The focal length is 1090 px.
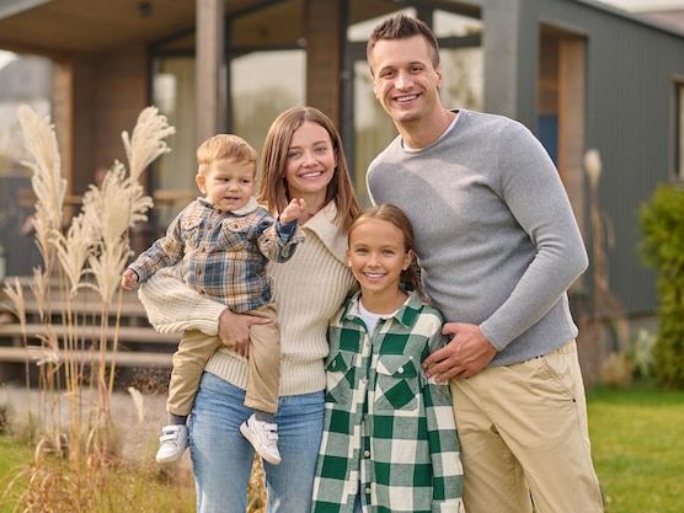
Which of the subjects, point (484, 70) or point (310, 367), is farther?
point (484, 70)

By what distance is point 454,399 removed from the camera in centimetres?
337

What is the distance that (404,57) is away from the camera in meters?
3.33

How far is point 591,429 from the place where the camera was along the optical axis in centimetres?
840

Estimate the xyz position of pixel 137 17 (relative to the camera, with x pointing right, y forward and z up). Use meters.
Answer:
(-2.26, 11.96, 2.63)

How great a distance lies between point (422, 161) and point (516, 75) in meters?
6.25

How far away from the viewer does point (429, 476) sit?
329 cm

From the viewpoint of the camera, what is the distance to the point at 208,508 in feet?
10.5

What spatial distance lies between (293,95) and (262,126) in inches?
20.0

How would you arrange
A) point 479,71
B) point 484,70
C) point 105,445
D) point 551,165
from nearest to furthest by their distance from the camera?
point 551,165
point 105,445
point 484,70
point 479,71

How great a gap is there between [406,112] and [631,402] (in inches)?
283

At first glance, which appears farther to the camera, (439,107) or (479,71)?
(479,71)

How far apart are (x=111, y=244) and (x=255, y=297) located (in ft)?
4.77

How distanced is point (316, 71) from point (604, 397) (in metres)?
4.68

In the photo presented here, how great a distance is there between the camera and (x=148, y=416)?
16.0ft

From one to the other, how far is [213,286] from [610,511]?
3.53m

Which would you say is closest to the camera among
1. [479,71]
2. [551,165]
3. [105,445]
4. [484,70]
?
[551,165]

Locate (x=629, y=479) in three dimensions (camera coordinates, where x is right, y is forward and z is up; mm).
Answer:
(1799, 6821, -1395)

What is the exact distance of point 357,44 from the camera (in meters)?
11.7

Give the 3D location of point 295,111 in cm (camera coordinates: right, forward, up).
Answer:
(-14, 341, 46)

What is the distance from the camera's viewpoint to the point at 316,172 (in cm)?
336

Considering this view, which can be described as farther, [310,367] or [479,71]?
[479,71]

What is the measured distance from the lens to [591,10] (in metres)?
11.5
